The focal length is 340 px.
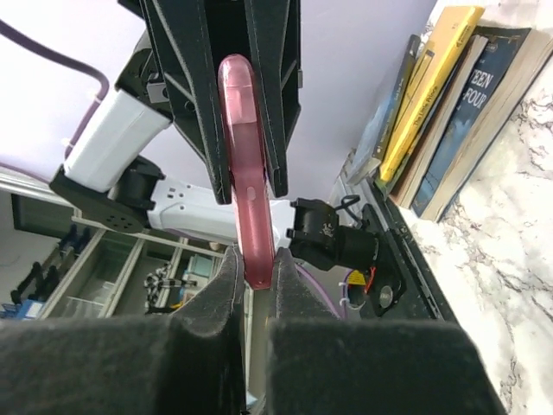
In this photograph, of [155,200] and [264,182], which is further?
[155,200]

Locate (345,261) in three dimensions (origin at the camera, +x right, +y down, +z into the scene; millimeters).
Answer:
(98, 77, 506)

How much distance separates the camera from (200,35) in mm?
115

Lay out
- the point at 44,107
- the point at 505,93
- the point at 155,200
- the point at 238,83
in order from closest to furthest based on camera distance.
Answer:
the point at 238,83 → the point at 505,93 → the point at 155,200 → the point at 44,107

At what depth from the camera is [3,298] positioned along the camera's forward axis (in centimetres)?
238.2

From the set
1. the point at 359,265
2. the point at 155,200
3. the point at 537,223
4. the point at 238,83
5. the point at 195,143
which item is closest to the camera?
the point at 238,83

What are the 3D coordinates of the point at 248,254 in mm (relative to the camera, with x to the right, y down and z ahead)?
(-11, 17, 126)

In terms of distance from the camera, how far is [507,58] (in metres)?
0.327

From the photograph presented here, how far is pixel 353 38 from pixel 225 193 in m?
0.607

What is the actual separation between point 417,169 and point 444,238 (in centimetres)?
9.0

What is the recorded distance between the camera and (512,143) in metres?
0.326

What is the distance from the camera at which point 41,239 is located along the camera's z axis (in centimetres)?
280.5

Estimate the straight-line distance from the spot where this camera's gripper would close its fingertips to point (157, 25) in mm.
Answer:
113

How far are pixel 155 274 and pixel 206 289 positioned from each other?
2.899 meters

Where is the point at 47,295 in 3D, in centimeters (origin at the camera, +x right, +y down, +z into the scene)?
(-171.3, 63.1, 247.8)

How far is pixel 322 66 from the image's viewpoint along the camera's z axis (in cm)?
64.2

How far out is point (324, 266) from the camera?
1.643ft

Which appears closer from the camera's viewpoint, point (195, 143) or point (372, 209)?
point (195, 143)

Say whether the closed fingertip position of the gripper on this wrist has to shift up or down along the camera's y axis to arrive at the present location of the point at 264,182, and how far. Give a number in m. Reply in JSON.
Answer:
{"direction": "up", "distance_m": 0.029}

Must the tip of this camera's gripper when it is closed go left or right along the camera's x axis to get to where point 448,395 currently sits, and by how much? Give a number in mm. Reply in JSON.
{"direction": "right", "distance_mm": 21}

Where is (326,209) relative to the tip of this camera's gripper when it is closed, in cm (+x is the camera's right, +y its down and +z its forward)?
(7.2, -2.0, 33.3)

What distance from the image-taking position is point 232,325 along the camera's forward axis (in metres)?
0.078

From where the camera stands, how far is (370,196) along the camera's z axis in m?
0.605

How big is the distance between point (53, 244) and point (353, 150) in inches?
115.48

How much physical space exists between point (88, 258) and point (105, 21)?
8.538 ft

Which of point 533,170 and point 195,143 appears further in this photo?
point 533,170

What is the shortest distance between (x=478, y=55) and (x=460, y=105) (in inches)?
2.14
